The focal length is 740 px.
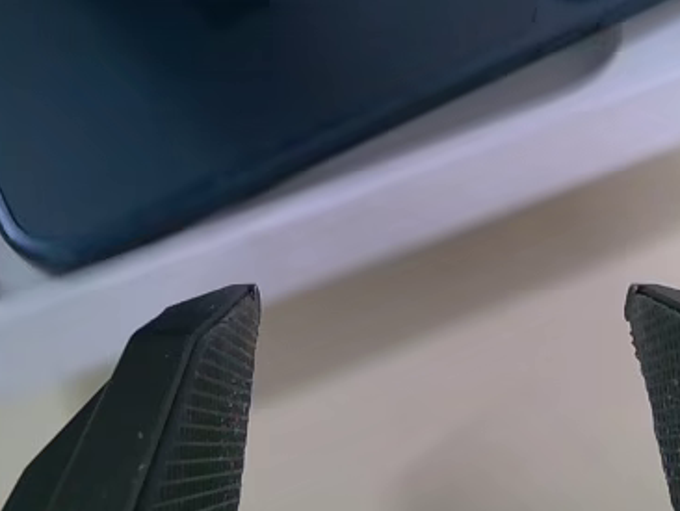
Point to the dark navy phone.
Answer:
(277, 19)

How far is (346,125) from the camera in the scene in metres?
0.127

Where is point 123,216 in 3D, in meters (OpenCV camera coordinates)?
(-0.035, -0.006, 0.122)

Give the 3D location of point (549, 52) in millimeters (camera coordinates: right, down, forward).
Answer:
(40, -38, 137)

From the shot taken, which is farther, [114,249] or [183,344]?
[114,249]

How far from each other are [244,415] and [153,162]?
5.2 cm

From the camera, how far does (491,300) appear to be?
0.145 meters

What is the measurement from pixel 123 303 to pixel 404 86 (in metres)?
0.061

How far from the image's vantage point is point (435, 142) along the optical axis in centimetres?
13.3

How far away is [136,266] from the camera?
0.399 feet

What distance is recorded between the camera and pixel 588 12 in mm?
138

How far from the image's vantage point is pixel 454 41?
0.134m

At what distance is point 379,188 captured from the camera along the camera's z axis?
0.412 ft

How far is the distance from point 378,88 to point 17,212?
6.5cm

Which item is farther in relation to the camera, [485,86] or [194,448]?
[485,86]

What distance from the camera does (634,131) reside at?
140 millimetres

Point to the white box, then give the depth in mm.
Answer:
[409,184], 127 mm

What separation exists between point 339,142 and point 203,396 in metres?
0.064
